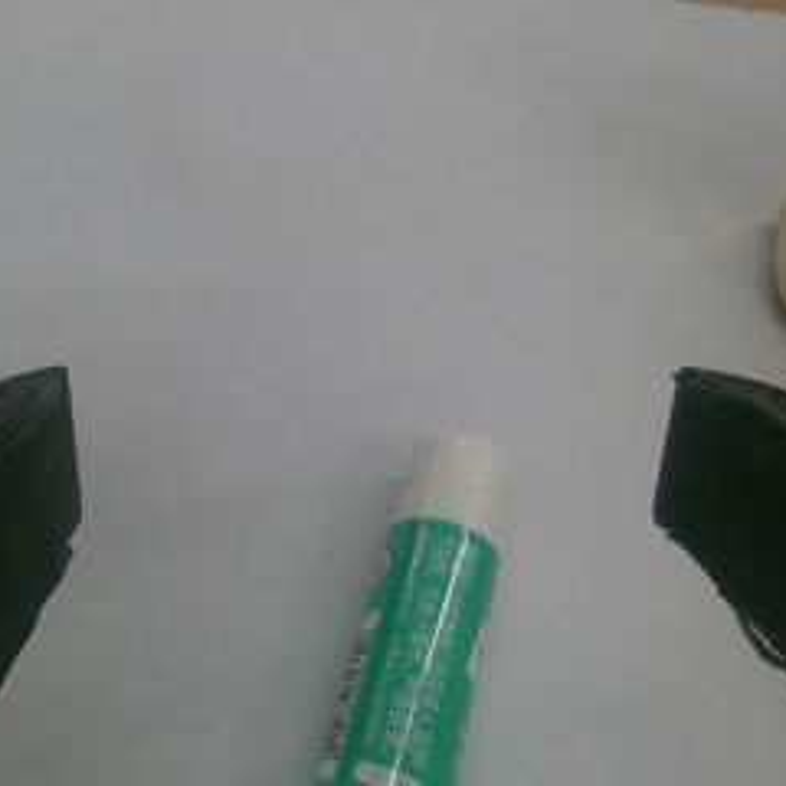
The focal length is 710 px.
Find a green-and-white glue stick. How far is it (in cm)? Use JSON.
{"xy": [394, 745], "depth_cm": 12.3}
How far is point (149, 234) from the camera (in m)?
0.208
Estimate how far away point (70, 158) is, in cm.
21.7
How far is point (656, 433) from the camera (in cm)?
21.5
